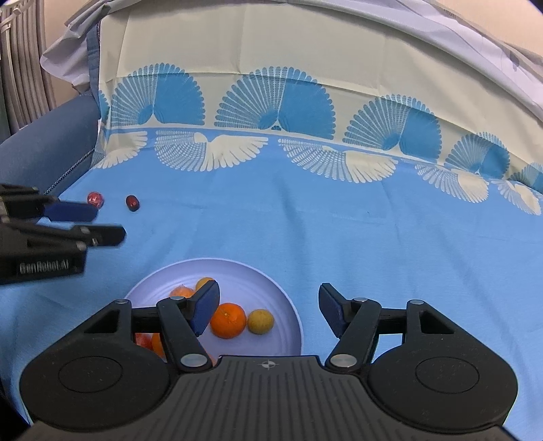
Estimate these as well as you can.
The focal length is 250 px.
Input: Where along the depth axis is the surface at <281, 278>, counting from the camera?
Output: From the viewpoint of this photo, the surface at <281, 278> is 0.303 m away.
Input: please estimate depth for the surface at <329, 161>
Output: The range from the camera to the surface at <329, 161> is 0.514 m.
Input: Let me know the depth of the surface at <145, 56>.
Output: Along the camera's viewing axis, the surface at <145, 56> is 0.453 m out.
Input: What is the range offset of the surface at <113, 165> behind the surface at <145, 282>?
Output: The surface at <113, 165> sits deeper in the scene than the surface at <145, 282>, by 0.247 m.
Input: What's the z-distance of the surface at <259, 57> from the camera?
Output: The distance from the camera to the surface at <259, 57> is 0.467 m.
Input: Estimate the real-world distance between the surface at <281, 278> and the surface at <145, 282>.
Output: Going straight from the surface at <281, 278> to the surface at <145, 282> covers 0.163 m.
